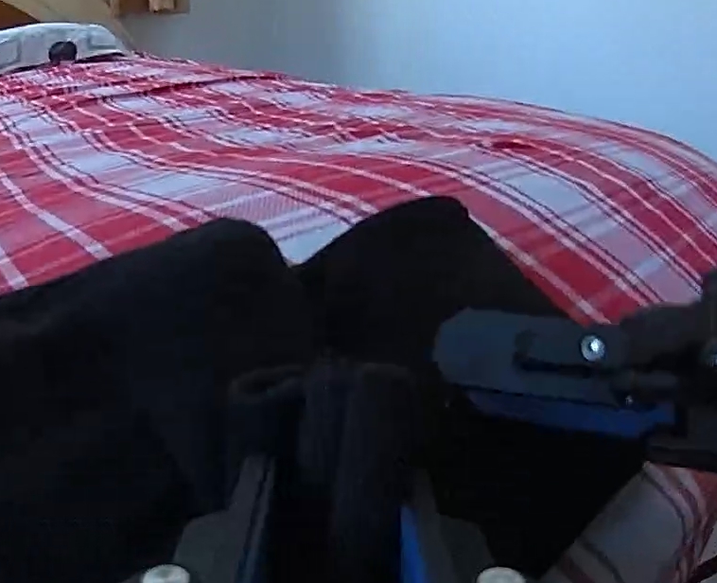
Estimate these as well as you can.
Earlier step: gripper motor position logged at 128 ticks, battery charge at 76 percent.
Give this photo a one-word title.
Bedroom
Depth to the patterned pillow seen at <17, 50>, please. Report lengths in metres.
~1.222 m
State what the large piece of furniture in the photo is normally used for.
It is normally used for sleeping or resting on.
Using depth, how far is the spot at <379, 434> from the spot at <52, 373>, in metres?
~0.077 m
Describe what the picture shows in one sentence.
Dark fabric lies in front of gripper parts, with a bed covered in red and white plaid bedding behind it and a pale wall in the background.
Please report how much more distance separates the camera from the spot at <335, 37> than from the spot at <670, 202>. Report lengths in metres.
~1.605 m
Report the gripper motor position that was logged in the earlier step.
The gripper motor position was logged at 128 ticks.
